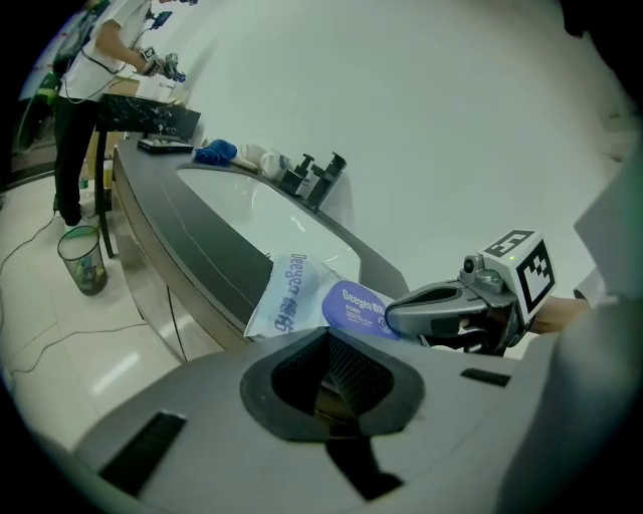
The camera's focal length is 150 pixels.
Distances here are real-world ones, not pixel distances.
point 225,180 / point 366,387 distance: 0.484 meters
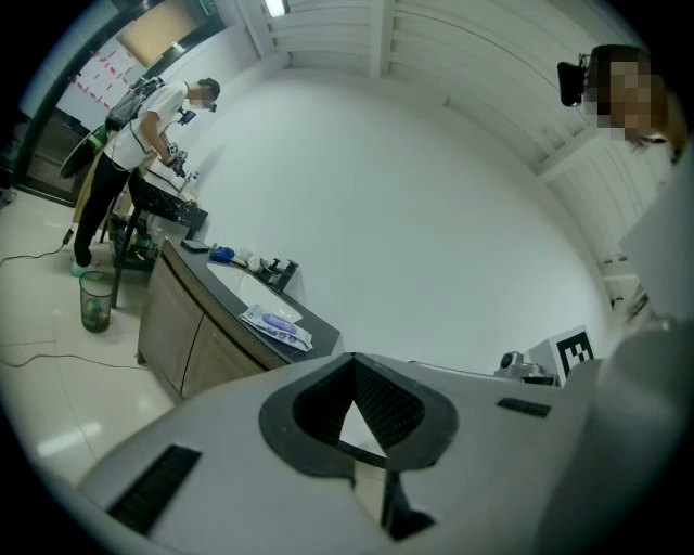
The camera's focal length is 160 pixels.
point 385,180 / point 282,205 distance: 0.635 meters
